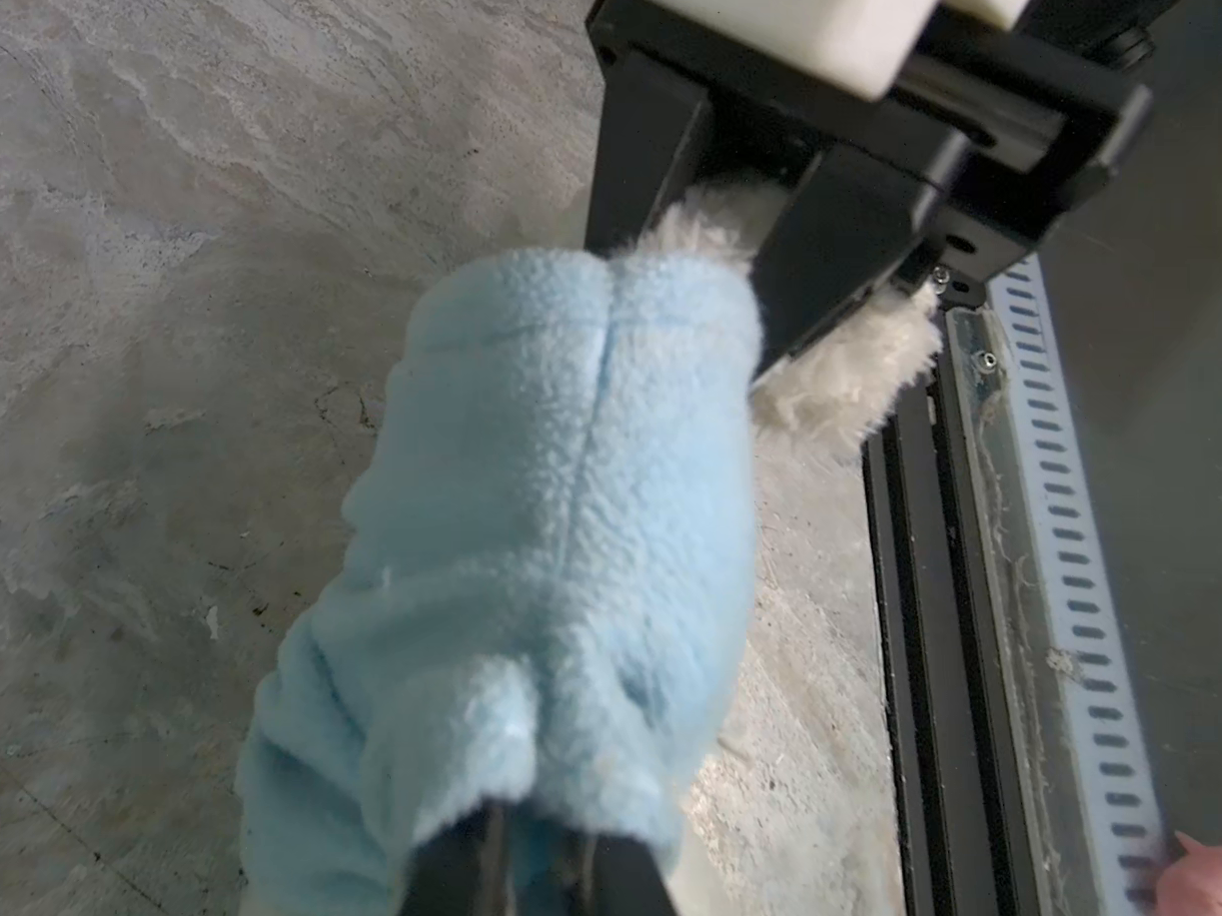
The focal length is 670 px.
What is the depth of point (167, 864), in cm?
22.9
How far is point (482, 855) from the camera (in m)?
0.069
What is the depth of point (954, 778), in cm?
29.1
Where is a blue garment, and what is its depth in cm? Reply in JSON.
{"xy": [510, 656], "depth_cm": 8.1}
